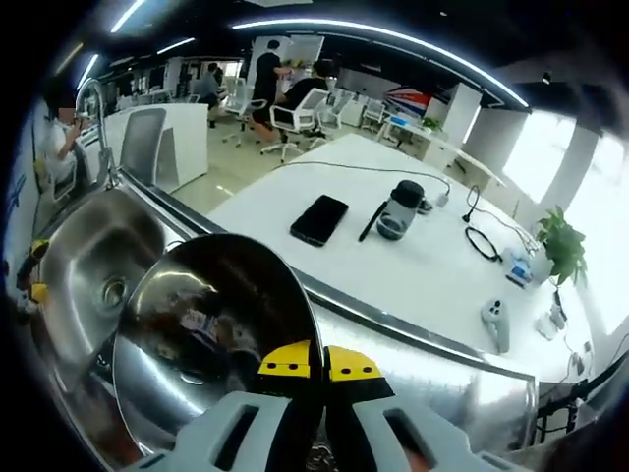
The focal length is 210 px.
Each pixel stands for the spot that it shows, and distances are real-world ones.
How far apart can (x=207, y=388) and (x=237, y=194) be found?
1.384 ft

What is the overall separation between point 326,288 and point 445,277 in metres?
0.307

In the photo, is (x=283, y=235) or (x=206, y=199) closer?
(x=283, y=235)

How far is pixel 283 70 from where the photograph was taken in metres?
2.347

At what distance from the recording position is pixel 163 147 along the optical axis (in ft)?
4.092

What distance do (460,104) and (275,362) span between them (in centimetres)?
544.8

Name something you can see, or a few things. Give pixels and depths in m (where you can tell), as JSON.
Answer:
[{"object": "sink", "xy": [74, 261]}, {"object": "steel bowl", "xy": [201, 334], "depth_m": 0.145}]

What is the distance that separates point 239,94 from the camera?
7.190ft

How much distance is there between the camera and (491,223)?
29.22 inches

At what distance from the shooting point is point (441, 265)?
0.434 meters

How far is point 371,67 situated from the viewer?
367.3 cm

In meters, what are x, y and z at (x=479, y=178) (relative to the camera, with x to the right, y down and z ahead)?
(2.712, -1.125, 2.787)

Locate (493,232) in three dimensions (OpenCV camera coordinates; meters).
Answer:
(0.728, -0.043, 0.677)

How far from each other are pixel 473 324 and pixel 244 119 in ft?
10.708

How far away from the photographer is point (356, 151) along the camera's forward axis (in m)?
0.869

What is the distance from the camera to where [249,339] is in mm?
146

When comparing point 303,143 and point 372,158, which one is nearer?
point 372,158

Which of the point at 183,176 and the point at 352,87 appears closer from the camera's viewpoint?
the point at 183,176
